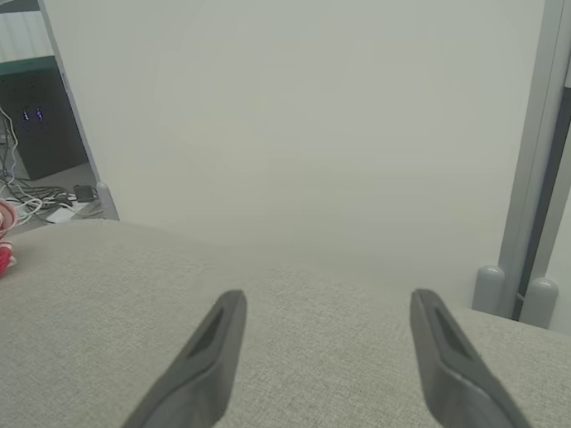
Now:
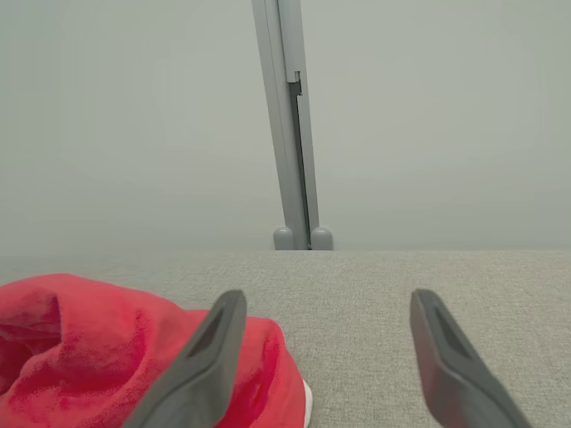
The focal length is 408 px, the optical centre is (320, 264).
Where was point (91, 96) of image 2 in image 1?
[315, 77]
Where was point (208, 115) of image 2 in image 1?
[443, 115]
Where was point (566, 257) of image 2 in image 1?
out of view
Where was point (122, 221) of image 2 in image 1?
[310, 216]
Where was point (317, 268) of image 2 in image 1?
out of view
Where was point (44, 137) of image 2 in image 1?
[257, 115]
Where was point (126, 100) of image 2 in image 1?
[351, 86]
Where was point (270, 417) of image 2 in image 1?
out of view
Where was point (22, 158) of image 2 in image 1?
[233, 133]
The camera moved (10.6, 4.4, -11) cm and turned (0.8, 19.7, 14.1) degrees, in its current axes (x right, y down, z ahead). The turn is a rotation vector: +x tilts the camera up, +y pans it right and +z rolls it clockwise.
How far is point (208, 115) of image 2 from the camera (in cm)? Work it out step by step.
Same point in image 1: (443, 115)
Lens distortion: small
Without the rotation = (443, 115) rotated by (-0.8, -19.7, -14.1) degrees = (263, 118)
Disparity in x = 263 - 208 = 55 px
Pixels from centre = 263 - 320 = -57 px
Depth = (focal length * move right - pixels from centre * move ahead) / disparity = (408 * 10.6 - (-57) * (-11)) / 55 = (4324.8 - 627) / 55 = 3697.8 / 55 = 67.2 cm
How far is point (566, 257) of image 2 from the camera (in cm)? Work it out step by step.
Same point in image 1: out of view, so can't triangulate
Depth by eye ≈ 39.5 cm
